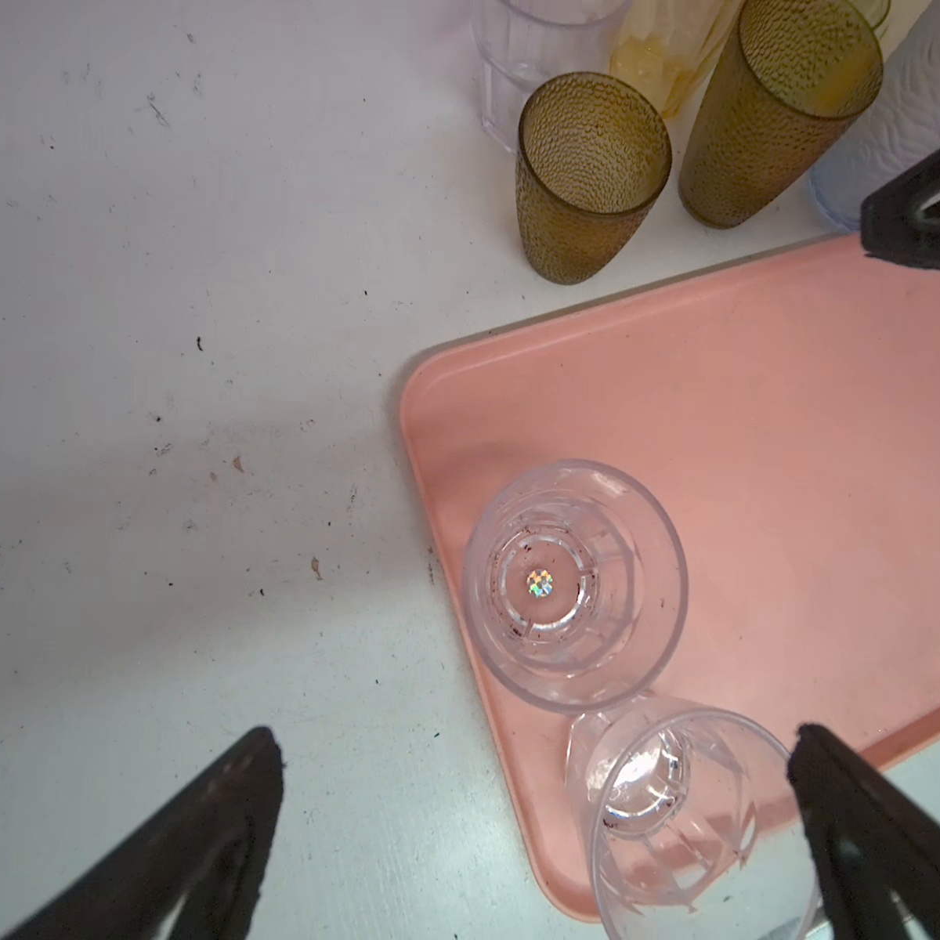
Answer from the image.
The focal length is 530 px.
To reach the dimpled olive-brown tumbler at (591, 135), the salmon-pink tray at (806, 393) would have to move horizontally in the image, toward the left.
The way the salmon-pink tray at (806, 393) must go, vertically in the frame, to land at the dimpled olive-brown tumbler is up.
